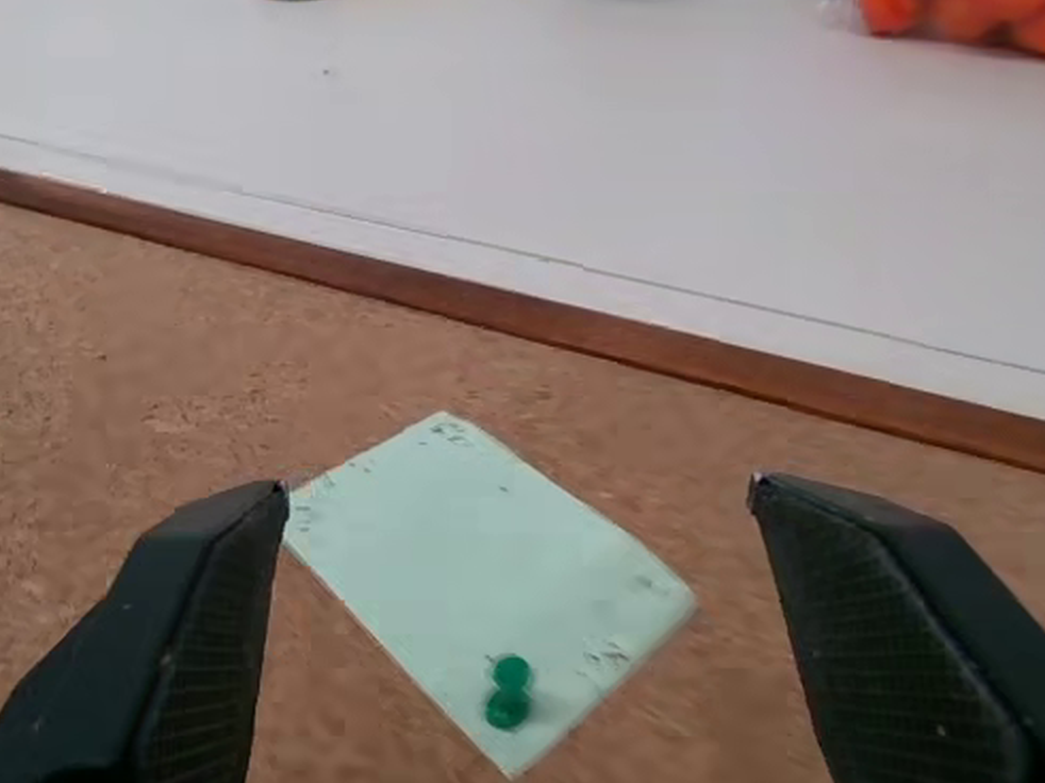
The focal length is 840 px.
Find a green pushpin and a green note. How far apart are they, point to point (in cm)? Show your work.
Green pushpin: pixel (509, 692), depth: about 14.4 cm
Green note: pixel (469, 545), depth: about 17.2 cm
Gap in the image plane: about 2.2 cm
Depth gap = 17.2 - 14.4 = 2.8 cm
Total distance = sqrt(gap in the image plane^2 + depth gap^2) = sqrt(2.2^2 + 2.8^2) = 3.6 cm
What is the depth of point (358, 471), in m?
0.189
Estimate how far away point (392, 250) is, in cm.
28.5
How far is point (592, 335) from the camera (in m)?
0.228
